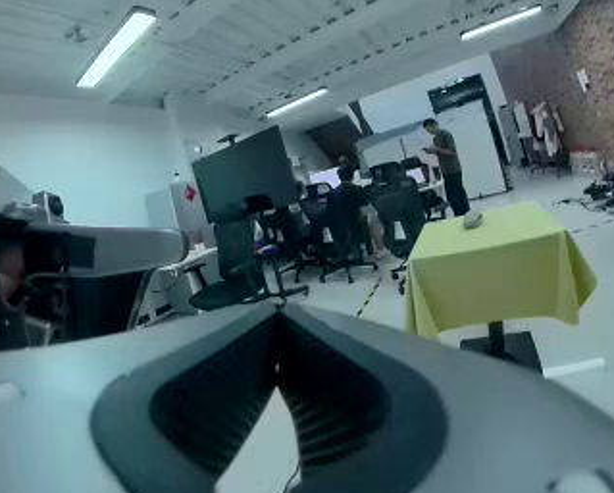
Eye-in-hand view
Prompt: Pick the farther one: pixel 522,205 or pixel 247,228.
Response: Pixel 247,228

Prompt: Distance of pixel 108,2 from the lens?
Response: ~1.39 m

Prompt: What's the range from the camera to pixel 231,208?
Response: ~2.48 m

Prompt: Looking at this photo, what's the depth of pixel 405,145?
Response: ~5.44 m

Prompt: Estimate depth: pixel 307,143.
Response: ~5.49 m

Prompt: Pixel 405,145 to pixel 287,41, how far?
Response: ~3.42 m

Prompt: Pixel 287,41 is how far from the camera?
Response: ~2.90 m

